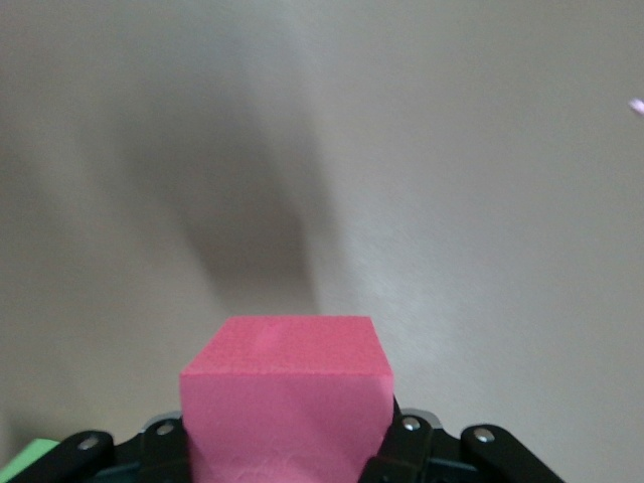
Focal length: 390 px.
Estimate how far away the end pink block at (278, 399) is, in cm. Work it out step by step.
Actual span ≈ 5.8 cm
Edges: (181, 399), (392, 399)
Span in pixels = 392 - 181 = 211 px
Distance = focal length × actual span / span in pixels = 390 × 5.8 / 211 = 10.7 cm
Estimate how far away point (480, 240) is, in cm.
26.7
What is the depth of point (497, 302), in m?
0.272
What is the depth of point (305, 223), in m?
0.263
